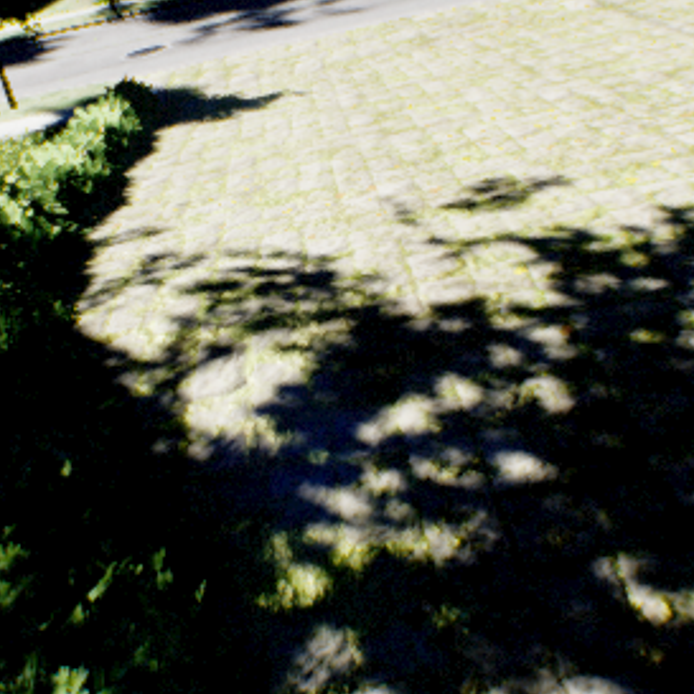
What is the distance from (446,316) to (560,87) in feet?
19.5

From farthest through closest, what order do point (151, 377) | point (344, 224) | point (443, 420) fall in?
1. point (344, 224)
2. point (151, 377)
3. point (443, 420)

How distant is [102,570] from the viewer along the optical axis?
10.7ft

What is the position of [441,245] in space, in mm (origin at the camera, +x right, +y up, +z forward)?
(708, 812, 6274)

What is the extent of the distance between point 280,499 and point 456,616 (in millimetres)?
1115

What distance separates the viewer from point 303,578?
3.82 m

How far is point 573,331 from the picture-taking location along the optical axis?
198 inches

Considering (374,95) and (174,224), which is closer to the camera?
(174,224)

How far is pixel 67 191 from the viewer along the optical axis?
8921 millimetres

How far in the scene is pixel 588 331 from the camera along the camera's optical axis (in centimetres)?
500

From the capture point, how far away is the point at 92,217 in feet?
28.9

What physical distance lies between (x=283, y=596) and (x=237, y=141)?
8260 millimetres

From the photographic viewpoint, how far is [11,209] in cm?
761

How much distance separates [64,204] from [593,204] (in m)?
5.33

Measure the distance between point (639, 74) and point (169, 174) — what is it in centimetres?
591

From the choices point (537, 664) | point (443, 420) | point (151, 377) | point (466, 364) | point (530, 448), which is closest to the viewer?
point (537, 664)

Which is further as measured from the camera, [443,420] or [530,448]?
[443,420]

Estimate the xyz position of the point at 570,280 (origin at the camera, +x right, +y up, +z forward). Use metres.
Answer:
(1.47, 0.47, 5.49)

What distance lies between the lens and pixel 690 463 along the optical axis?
4.02 m

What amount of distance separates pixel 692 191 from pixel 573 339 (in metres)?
2.18

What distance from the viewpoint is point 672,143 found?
24.2ft

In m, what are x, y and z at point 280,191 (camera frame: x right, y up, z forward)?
(-0.71, 1.65, 8.35)

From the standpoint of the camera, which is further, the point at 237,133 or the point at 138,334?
the point at 237,133
